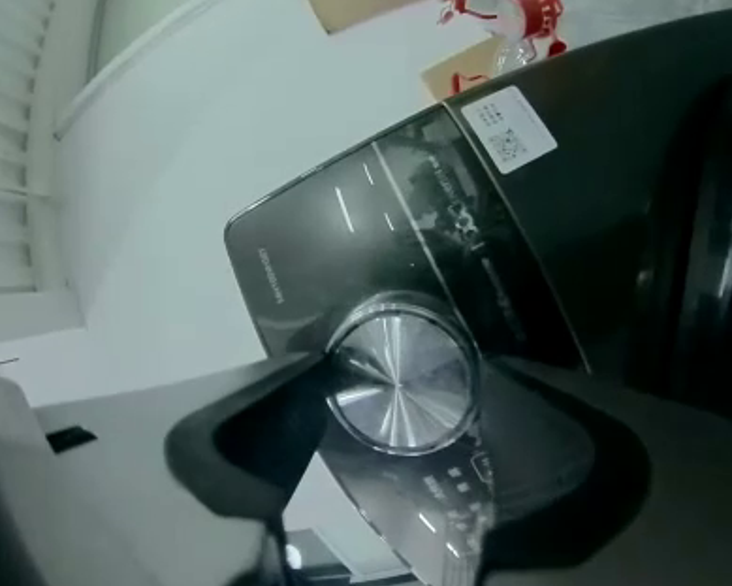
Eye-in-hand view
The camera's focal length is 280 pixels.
1. camera to the dial seen at (401, 375) distance pls
In centimeters, please. A rough figure will do.
10 centimetres
2. What distance is there between the dial seen at (401, 375) and the spot at pixel (190, 276) in centimeters? A rough figure will do.
111 centimetres
3. i need the depth for the spot at pixel (273, 460)
In centimeters, please. A rough figure will do.
8 centimetres
